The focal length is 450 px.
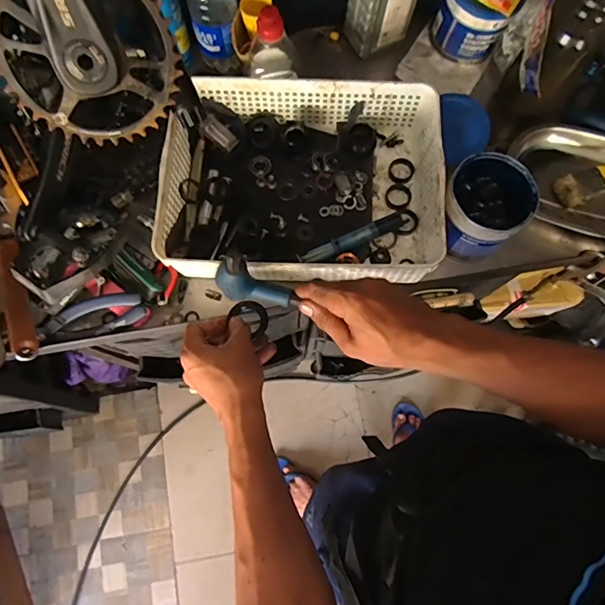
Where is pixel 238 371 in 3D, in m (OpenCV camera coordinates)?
(-0.065, 0.070, 0.452)

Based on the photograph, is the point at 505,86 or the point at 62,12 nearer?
the point at 62,12

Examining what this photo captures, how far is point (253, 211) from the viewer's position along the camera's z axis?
1.922ft

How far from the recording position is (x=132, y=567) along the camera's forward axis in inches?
48.93

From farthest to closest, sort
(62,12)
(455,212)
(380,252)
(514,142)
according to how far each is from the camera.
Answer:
(514,142) > (380,252) > (455,212) > (62,12)

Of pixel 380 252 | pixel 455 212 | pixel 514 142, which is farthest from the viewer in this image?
pixel 514 142

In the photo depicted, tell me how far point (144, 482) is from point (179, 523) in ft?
0.514

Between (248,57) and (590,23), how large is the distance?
1.275 feet

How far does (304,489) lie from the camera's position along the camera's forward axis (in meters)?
1.255

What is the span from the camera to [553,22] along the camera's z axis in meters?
0.506

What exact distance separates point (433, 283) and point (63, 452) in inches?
48.61

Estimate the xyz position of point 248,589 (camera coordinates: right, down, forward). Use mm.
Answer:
(-43, 229, 355)

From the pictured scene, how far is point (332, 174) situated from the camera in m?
0.596

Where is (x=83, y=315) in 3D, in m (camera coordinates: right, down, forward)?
(-0.269, 0.017, 0.548)

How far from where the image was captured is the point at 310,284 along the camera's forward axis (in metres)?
0.431

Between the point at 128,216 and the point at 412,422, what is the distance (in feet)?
3.377

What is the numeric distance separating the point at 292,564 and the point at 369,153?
19.36 inches

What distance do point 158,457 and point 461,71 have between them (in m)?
1.224

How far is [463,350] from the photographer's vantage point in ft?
1.289

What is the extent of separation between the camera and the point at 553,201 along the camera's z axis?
1.990 feet

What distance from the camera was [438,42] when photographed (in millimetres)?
651

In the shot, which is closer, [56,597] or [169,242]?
[169,242]
